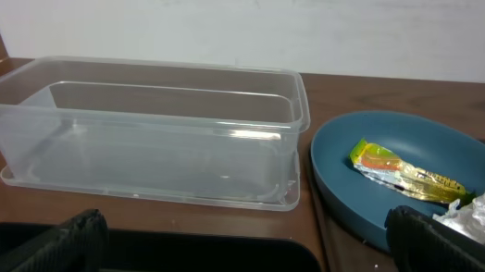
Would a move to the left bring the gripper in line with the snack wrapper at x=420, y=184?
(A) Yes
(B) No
B
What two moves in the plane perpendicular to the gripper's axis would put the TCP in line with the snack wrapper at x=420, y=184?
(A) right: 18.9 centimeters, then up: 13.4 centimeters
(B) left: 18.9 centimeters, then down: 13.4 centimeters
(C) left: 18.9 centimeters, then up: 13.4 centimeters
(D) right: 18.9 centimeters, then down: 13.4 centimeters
D
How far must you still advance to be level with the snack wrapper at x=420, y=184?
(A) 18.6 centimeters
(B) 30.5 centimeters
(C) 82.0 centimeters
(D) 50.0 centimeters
A
